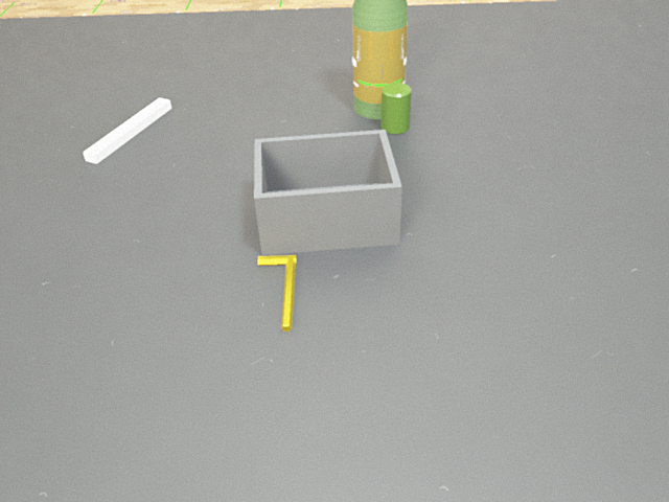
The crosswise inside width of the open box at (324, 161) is 6.3 cm.
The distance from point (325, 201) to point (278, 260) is 5.0 cm.
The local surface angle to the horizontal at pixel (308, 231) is 90 deg.
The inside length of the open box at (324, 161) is 8.3 cm.
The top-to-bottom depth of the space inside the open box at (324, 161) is 4.2 cm.
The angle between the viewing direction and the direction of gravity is 50 deg.
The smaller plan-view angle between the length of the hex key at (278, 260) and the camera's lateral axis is 90 deg.
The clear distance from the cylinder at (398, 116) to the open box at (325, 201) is 7.3 cm.
